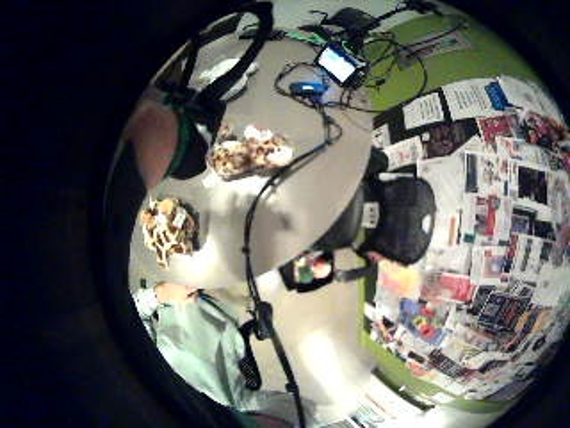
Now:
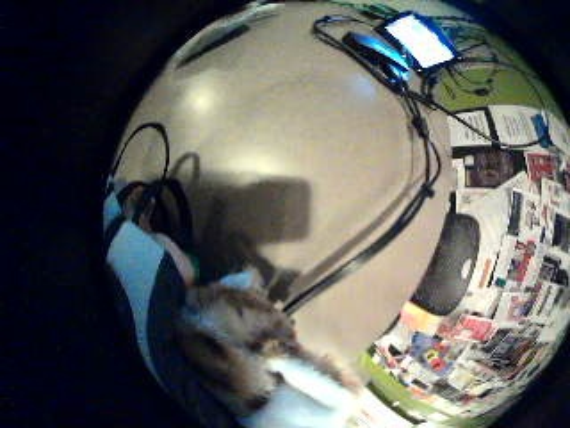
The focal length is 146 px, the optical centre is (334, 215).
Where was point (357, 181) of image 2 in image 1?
[291, 144]
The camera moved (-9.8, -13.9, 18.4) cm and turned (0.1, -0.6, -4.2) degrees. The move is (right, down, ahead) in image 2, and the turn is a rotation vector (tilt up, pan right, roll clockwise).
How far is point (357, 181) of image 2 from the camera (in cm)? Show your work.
In image 1: (291, 144)
Lens distortion: too large to triangulate
Estimated depth ~ 10.9 cm
